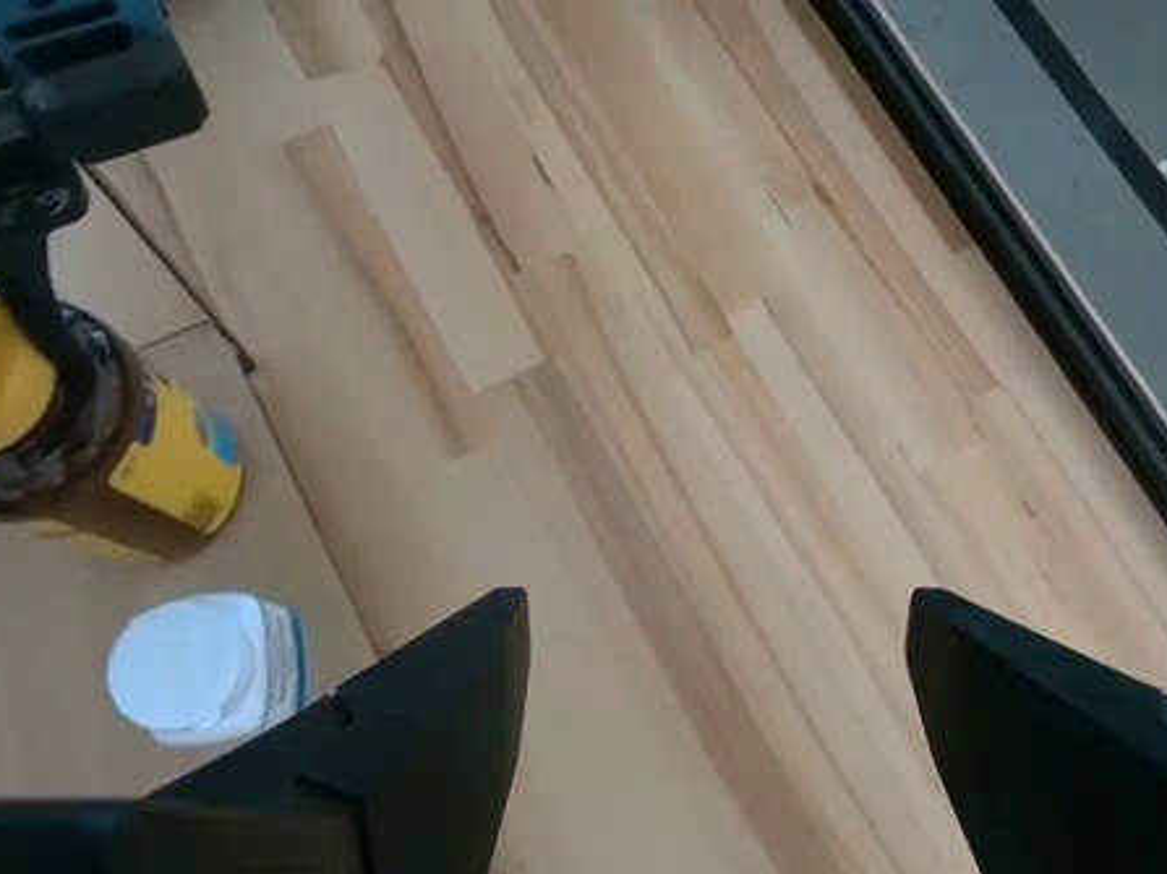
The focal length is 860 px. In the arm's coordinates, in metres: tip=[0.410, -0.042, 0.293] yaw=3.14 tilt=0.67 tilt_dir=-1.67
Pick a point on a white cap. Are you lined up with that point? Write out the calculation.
White cap: at (181, 656)
Where the gripper would land if it went straight down: (624, 707)
Gap right in the image ≈ -0.145 m
Gap up in the image ≈ 0.010 m
Image right, in the arm's axes = (cos(yaw), sin(yaw)) = (cos(3.14), sin(3.14)) = (-1.000, 0.002)
Image up, in the arm's axes = (-sin(yaw), cos(yaw)) = (-0.002, -1.000)
Move = gap right · image right + gap up · image up = -0.145 · (-1.000, 0.002) + 0.010 · (-0.002, -1.000) = (0.145, -0.010) m
Target = tip + move = (0.410, -0.042) + (0.145, -0.010) = (0.555, -0.052) m
Length of the move = √(0.145² + (-0.010)²) = 0.145 m
Lined up (within 0.02 m)? 0.145 ≥ 0.02, so no
